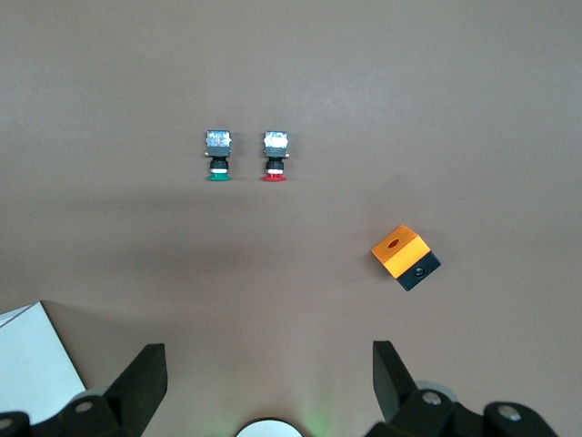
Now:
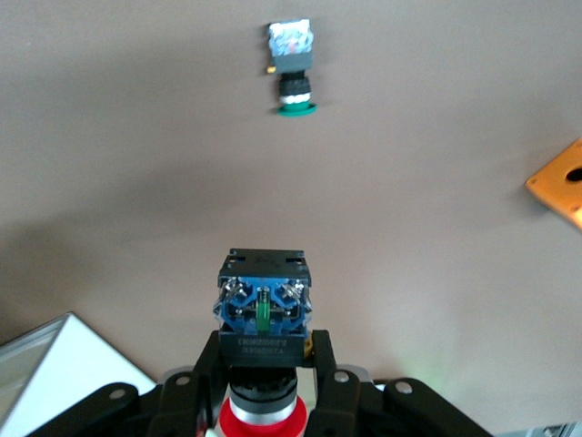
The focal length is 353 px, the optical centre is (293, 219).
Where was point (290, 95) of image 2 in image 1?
[215, 168]
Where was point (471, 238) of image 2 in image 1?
[338, 287]
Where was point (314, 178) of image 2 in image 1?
[229, 225]
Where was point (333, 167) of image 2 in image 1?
[241, 219]
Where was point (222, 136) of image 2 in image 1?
[175, 188]
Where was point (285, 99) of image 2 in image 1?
[211, 170]
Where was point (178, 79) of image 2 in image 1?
[156, 152]
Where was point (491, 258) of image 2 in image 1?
[355, 307]
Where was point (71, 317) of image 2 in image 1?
[37, 304]
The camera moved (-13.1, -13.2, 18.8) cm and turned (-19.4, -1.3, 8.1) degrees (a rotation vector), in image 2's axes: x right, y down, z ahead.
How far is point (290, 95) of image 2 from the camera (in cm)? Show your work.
Match in image 1: (215, 168)
Lens distortion: small
Without the rotation = (215, 168) rotated by (19.4, 1.3, -8.1) degrees = (199, 48)
Shift in x = 199 - 290 = -91 px
Pixels from centre = 199 - 293 = -94 px
Depth = (focal length * move right - pixels from centre * move ahead) / shift = (353 * (-13.1) - (-94) * 18.8) / (-91) = (-4624.3 - (-1767.2)) / (-91) = -2857.1 / (-91) = 31.4 cm
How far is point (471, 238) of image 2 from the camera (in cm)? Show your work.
Match in image 1: (338, 287)
Lens distortion: small
Without the rotation = (338, 287) rotated by (19.4, 1.3, -8.1) degrees = (347, 159)
Shift in x = 347 - 471 = -124 px
Pixels from centre = 347 - 293 = 54 px
Depth = (focal length * move right - pixels from centre * move ahead) / shift = (353 * (-13.1) - 54 * 18.8) / (-124) = (-4624.3 - 1015.2) / (-124) = -5639.5 / (-124) = 45.5 cm
